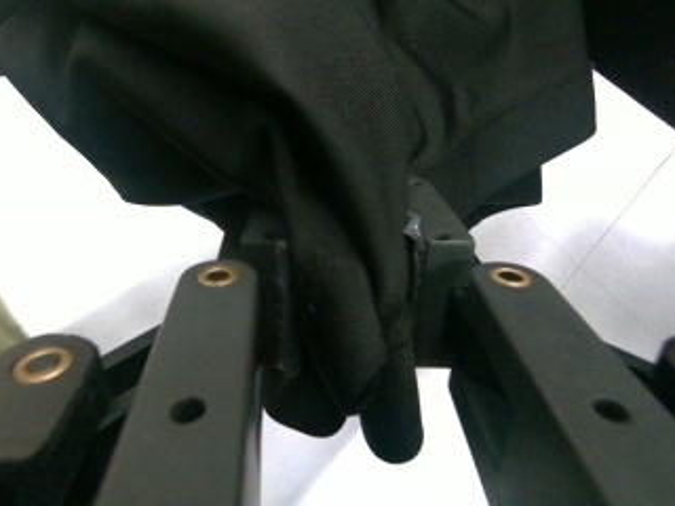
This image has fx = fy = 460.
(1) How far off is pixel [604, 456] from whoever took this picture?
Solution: Somewhere near 51 mm.
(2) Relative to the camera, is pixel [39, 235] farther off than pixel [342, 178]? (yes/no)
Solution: Yes
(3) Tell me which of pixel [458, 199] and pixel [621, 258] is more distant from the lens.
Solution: It would be pixel [621, 258].
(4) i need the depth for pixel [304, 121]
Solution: I'd say 81 mm.
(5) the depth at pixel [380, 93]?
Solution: About 89 mm.
